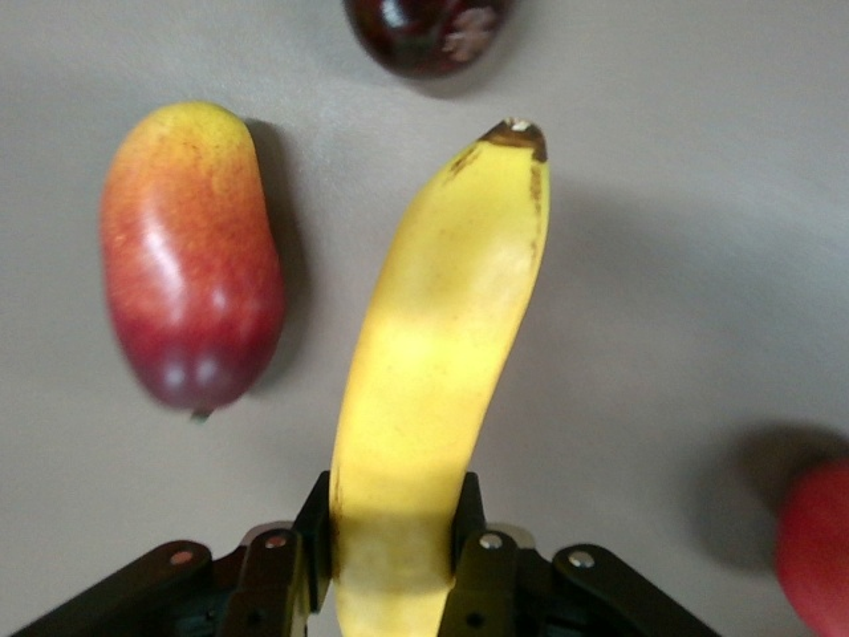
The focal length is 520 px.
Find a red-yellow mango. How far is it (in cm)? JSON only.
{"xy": [190, 254], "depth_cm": 18.0}
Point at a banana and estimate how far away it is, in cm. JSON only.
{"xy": [446, 332], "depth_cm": 11.2}
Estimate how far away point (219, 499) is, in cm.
27.1
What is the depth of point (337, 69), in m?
0.21
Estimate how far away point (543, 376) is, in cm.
23.3
